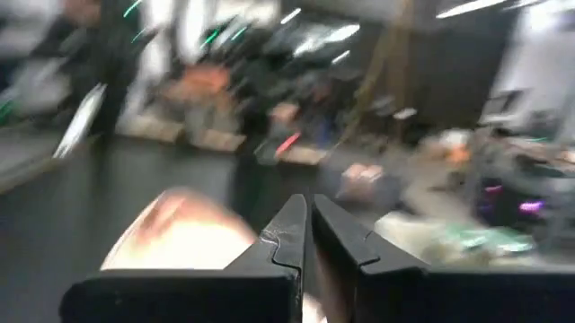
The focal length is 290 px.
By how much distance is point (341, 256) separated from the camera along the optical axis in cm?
7.0

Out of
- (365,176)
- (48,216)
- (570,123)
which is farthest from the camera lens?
(570,123)

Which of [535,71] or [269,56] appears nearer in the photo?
[269,56]

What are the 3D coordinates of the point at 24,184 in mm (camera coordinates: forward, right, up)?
(456, -412, -41)

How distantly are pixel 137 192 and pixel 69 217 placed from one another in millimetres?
117

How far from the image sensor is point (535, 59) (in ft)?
13.568

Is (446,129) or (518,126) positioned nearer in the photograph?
(518,126)

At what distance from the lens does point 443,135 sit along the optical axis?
4.757 meters

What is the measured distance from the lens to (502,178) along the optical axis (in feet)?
9.606

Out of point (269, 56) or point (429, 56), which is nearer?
point (269, 56)

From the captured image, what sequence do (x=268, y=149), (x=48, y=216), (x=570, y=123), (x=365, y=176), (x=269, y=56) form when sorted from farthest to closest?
(x=570, y=123) > (x=268, y=149) > (x=365, y=176) > (x=269, y=56) > (x=48, y=216)

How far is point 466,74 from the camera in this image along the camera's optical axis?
4501mm

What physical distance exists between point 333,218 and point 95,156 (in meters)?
0.679

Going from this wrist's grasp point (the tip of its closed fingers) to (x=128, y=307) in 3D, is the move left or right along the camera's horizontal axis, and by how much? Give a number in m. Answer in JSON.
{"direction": "left", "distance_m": 0.030}

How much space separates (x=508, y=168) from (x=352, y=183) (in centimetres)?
358.7

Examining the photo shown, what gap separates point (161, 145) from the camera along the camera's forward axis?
30.31 inches

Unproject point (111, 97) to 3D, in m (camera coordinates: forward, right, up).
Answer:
(0.686, -0.411, 0.144)

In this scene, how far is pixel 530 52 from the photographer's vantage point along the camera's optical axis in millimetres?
4161

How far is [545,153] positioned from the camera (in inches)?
107.76

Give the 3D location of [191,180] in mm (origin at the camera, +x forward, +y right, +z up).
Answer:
(601, -193, -46)

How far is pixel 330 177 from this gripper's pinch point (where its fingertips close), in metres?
0.542

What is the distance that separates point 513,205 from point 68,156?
339.8 centimetres

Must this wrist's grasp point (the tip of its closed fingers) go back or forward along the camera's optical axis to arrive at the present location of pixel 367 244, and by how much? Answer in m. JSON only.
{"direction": "back", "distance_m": 0.041}

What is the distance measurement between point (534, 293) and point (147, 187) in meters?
0.574

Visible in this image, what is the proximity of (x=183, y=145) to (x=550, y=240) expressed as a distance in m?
3.289

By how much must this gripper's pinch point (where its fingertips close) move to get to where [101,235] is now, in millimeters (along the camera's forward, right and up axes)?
(266, -249, -82)

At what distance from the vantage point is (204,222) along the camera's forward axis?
15.74 inches
